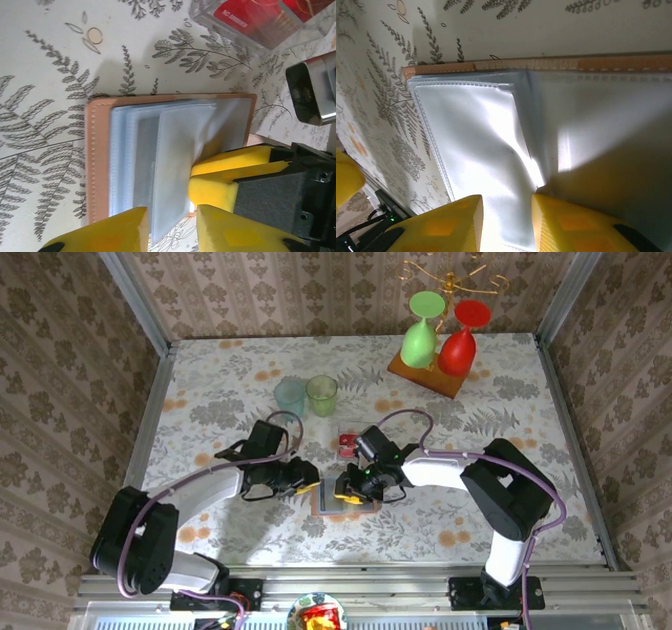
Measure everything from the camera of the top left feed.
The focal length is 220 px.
<question>How far are the fingers' ends from the card holder seen at (98, 163)?</question>
<answer>53 millimetres</answer>
<question>Does the end effector need a leftward or rightward shift to align with the red credit cards seen at (258, 18)?</question>
<answer>right</answer>
<question>Along the approach vector, what's the offset from the TCP to the red credit cards seen at (258, 18)?</question>
<answer>99 millimetres</answer>
<question>Determine, in the wrist camera frame, whether the TCP must shift up or down to point straight at the red credit cards seen at (258, 18).</question>
<answer>up</answer>
